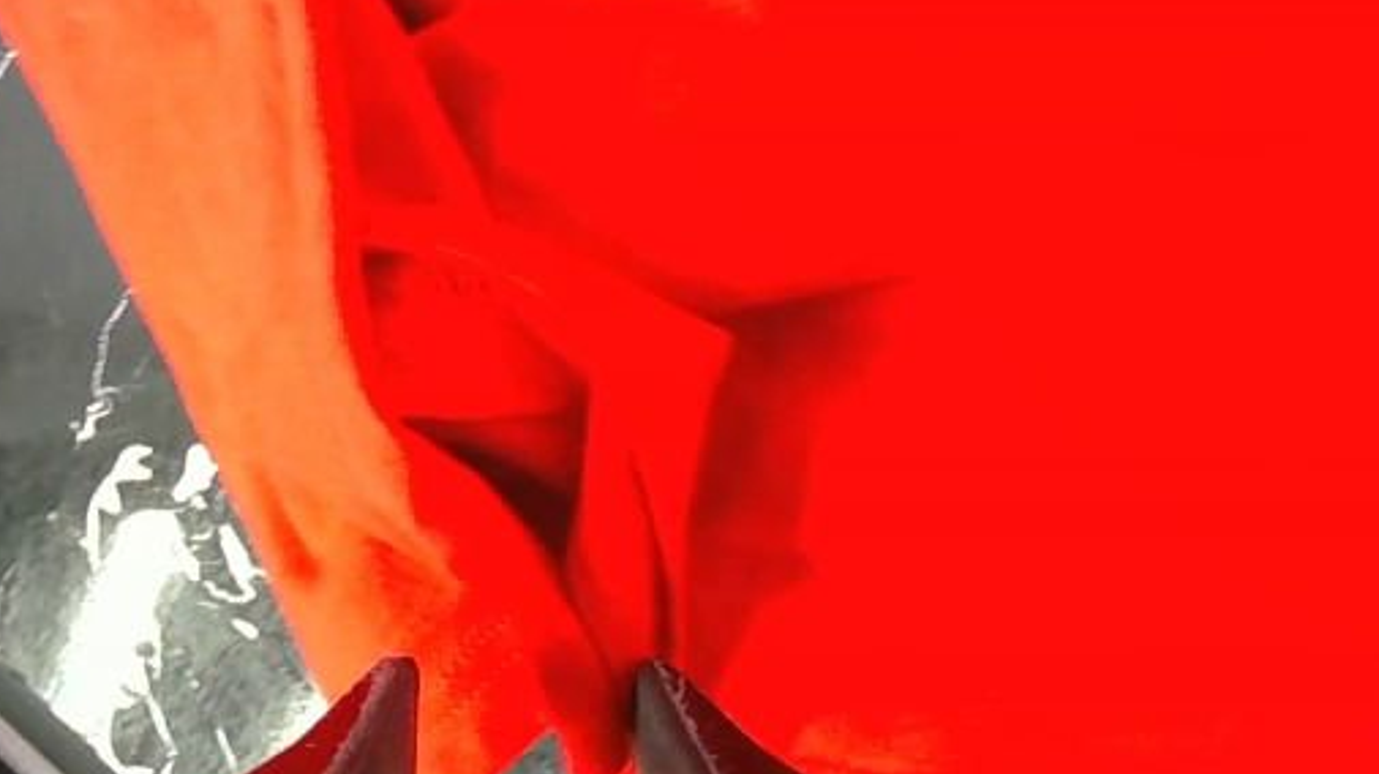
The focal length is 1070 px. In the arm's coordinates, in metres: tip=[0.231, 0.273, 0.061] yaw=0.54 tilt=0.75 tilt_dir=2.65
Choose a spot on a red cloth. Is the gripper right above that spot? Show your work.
Red cloth: at (835, 298)
Spot straight below the gripper: (545, 669)
Error right in the image ~ 0.032 m
Error up in the image ~ 0.052 m
Image right, in the arm's axes = (cos(yaw), sin(yaw)) = (cos(0.54), sin(0.54)) = (0.858, 0.514)
Image up, in the arm's axes = (-sin(yaw), cos(yaw)) = (-0.514, 0.858)
Move = error right * image right + error up * image up = 0.032 * (0.858, 0.514) + 0.052 * (-0.514, 0.858) = (0.001, 0.061) m
Goal = tip + move = (0.231, 0.273) + (0.001, 0.061) = (0.232, 0.334) m
Length of the move = sqrt(0.001**2 + 0.061**2) = 0.061 m
Lined up (within 0.02 m)? 0.061 >= 0.02, so no
